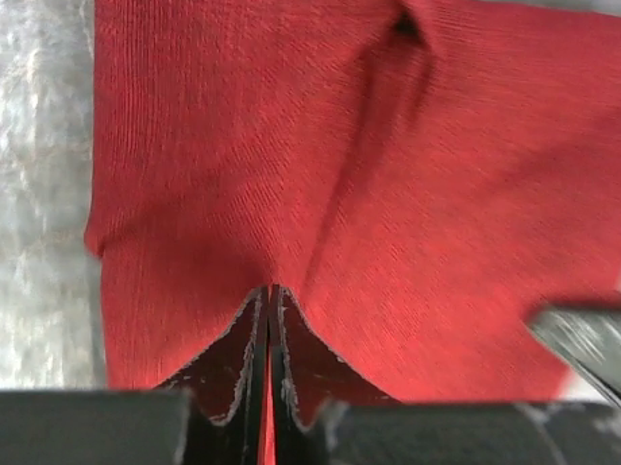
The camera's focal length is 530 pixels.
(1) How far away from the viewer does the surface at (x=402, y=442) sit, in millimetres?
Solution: 33
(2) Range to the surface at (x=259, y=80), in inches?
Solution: 5.2
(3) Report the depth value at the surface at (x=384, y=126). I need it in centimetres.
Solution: 14.9
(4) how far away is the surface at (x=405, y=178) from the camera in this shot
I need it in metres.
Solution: 0.159
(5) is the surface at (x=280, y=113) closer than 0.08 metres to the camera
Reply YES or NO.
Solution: NO
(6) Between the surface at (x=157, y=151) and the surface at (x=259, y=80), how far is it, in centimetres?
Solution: 3.1
